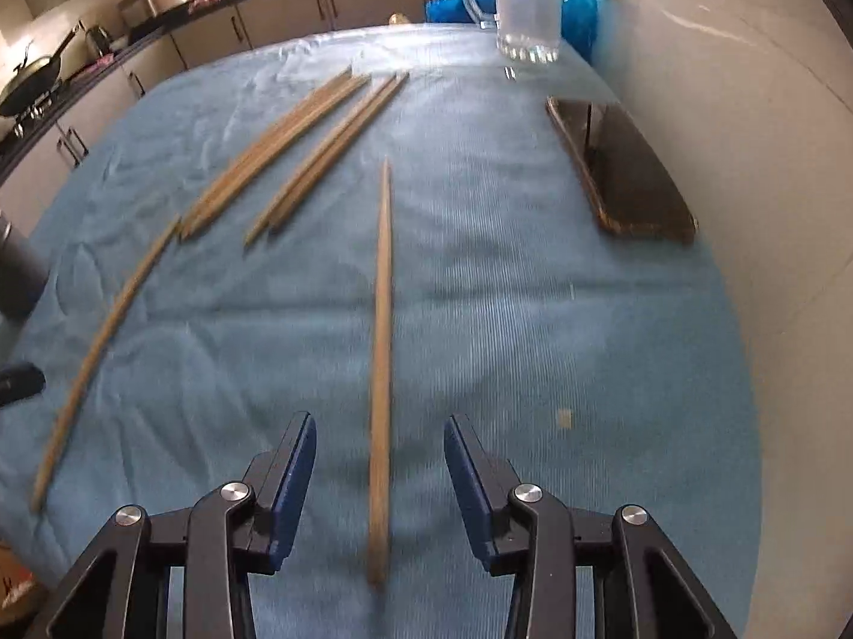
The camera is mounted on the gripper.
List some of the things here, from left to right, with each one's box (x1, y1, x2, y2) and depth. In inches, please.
1. wooden chopstick: [180, 75, 370, 241]; 9.2 in
2. wooden chopstick: [182, 66, 352, 227]; 11.9 in
3. wooden chopstick: [245, 77, 397, 247]; 8.7 in
4. wooden chopstick: [269, 73, 408, 233]; 9.1 in
5. wooden chopstick: [367, 160, 393, 586]; 4.9 in

